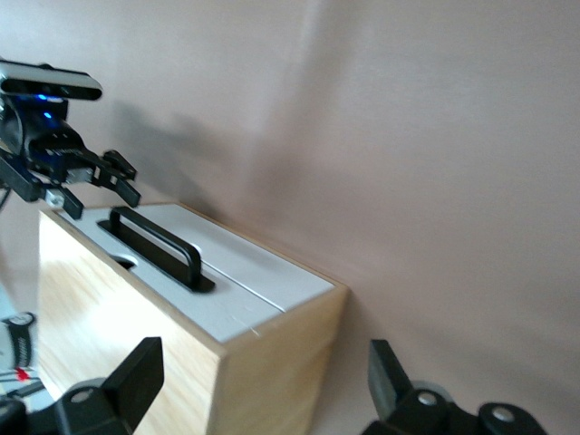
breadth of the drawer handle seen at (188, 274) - 0.04 m
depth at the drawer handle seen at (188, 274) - 0.35 m
